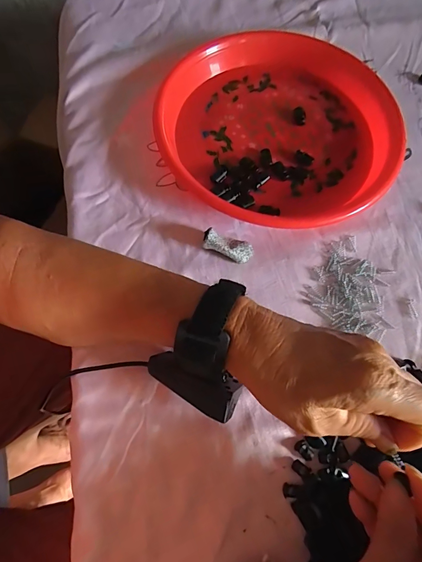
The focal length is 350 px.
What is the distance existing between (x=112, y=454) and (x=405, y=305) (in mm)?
284

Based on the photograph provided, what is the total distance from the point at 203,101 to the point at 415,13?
325 millimetres

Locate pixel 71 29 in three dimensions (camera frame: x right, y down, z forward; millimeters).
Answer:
(-171, -309, 431)

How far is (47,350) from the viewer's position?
1.217ft

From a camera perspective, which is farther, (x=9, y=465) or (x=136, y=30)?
(x=9, y=465)

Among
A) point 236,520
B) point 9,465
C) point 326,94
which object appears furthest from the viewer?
point 9,465

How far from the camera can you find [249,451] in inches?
10.79

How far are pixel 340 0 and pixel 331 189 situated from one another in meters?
0.31

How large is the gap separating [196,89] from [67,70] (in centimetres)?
14.9

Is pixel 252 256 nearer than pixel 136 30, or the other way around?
pixel 252 256

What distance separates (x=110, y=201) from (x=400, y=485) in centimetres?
33.1

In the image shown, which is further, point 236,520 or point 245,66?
point 245,66

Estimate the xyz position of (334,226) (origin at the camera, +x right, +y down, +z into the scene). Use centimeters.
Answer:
(12.2, -5.3, 34.7)

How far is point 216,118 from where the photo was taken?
389 mm

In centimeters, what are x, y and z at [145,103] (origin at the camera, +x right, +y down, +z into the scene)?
(-7.3, -19.7, 39.0)

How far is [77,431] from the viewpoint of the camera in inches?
10.93

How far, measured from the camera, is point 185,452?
272 millimetres

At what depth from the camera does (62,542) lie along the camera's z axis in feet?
1.01

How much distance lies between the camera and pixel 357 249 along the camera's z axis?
34.2cm

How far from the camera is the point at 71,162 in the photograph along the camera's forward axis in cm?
36.3

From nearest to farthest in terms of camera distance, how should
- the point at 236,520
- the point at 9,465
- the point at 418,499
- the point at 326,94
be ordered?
the point at 418,499 → the point at 236,520 → the point at 326,94 → the point at 9,465

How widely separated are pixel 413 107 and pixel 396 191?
5.01 inches

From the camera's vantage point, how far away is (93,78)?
1.298ft
